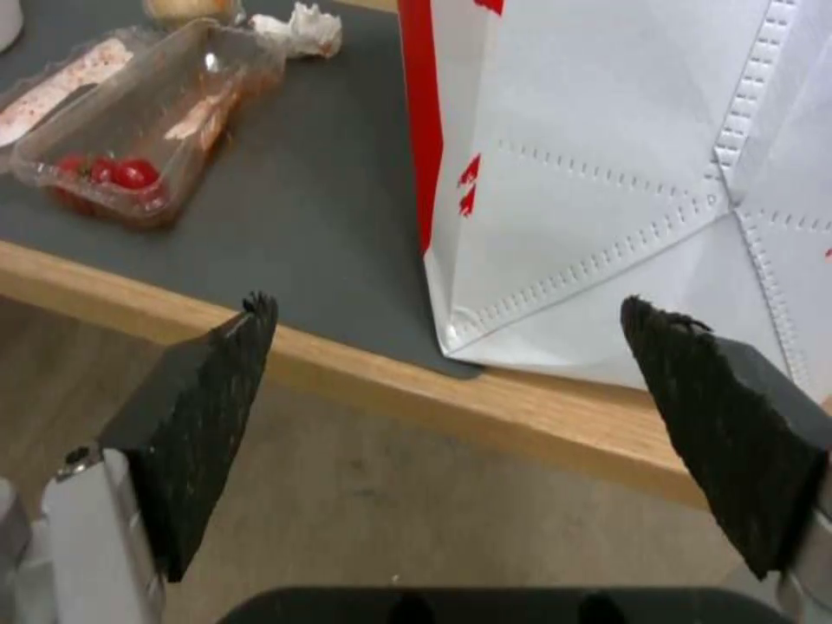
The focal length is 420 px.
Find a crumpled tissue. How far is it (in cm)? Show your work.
Position in the image: (300, 26)
Edges: (253, 31), (342, 29)
Apparent span = √((342 − 253)² + (31 − 29)²) = 89 px
Actual span ≈ 8.3 cm
Distance = focal length × actual span ÷ apparent span = 420 × 8.3 ÷ 89 = 39.2 cm
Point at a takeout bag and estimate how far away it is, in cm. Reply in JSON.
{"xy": [623, 173], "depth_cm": 16.5}
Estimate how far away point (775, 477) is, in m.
0.07
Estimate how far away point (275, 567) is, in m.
0.89
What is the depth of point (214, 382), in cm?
8.8
